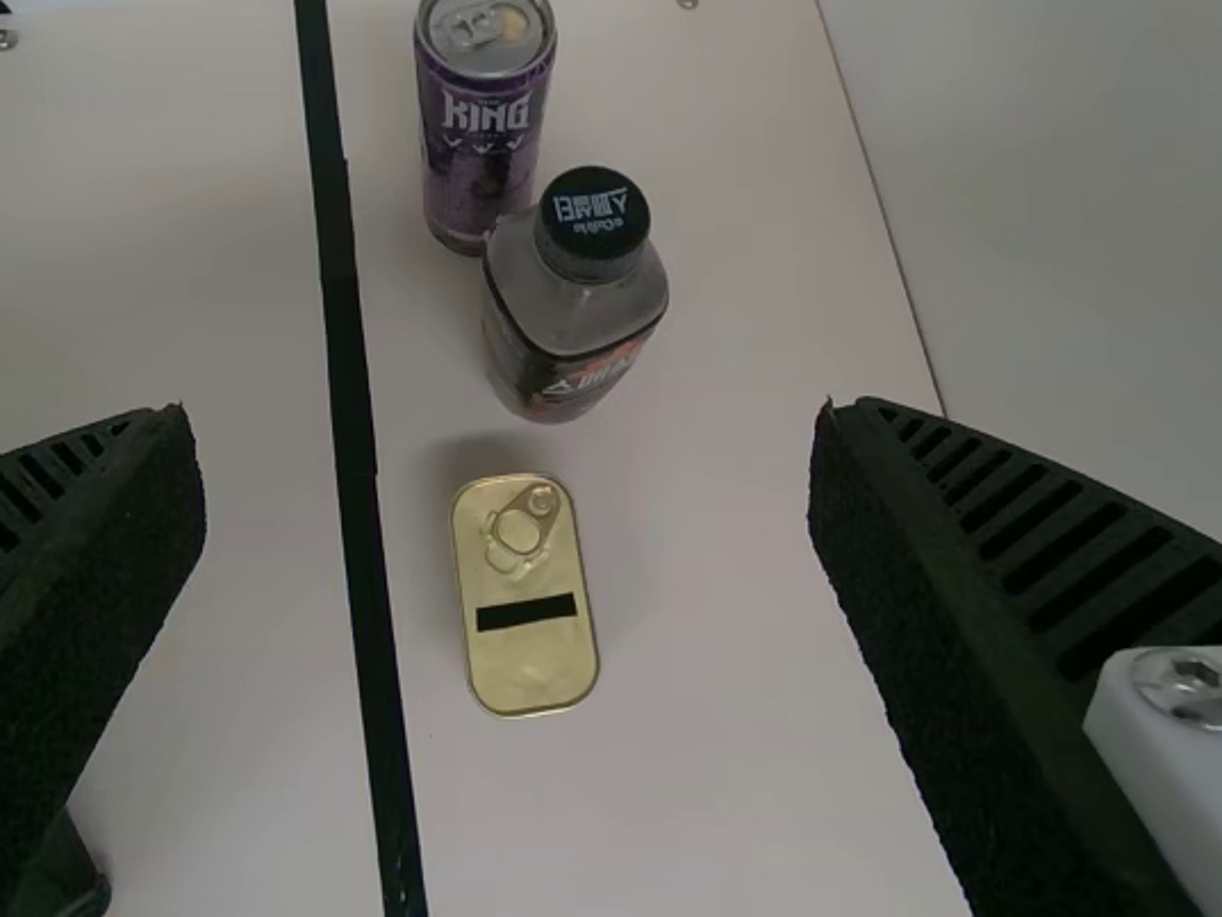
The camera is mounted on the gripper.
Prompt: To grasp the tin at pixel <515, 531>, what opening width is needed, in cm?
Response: 5.4

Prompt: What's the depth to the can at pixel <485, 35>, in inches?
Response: 13.7

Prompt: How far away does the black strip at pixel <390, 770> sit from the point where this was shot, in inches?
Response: 15.5

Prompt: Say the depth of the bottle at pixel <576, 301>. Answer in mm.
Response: 332

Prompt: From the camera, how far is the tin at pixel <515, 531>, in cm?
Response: 39.1

